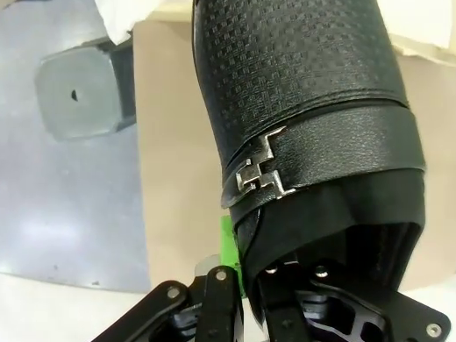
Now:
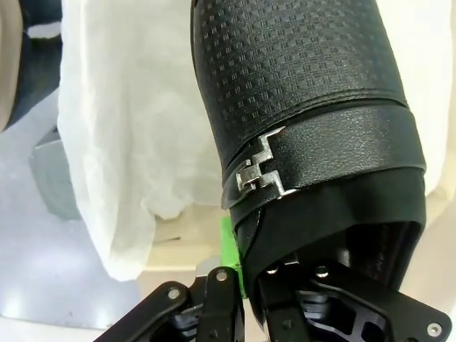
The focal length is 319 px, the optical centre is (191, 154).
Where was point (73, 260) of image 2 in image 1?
[65, 206]
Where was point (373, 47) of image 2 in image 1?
on the gripper
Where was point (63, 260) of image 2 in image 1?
[55, 207]
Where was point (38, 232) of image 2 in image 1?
[32, 175]
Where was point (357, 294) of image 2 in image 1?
on the gripper
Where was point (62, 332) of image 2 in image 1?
[46, 289]
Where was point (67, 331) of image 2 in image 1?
[51, 289]
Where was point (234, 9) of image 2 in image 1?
moved
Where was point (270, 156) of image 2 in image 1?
moved
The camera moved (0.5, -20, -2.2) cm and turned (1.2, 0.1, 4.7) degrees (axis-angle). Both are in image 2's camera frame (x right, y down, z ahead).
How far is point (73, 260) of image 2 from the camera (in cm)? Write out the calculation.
In image 1: (65, 206)
Lens distortion: too large to triangulate
Estimated depth ≈ 149.7 cm
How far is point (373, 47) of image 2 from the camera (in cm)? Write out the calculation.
In image 1: it moves with the camera, so can't triangulate
Estimated depth ≈ 10.0 cm
